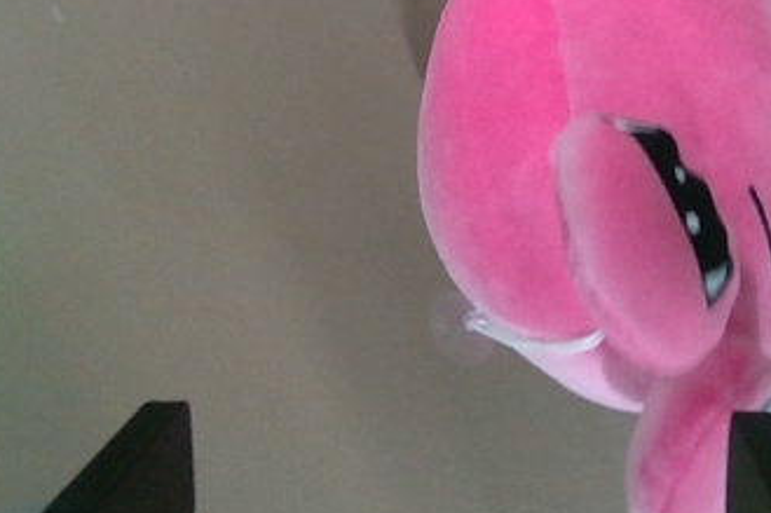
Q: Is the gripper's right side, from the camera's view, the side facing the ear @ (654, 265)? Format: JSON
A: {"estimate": "yes"}
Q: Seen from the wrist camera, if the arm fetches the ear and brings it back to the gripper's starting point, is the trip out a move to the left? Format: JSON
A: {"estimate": "no"}
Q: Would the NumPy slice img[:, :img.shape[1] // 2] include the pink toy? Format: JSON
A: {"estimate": "no"}
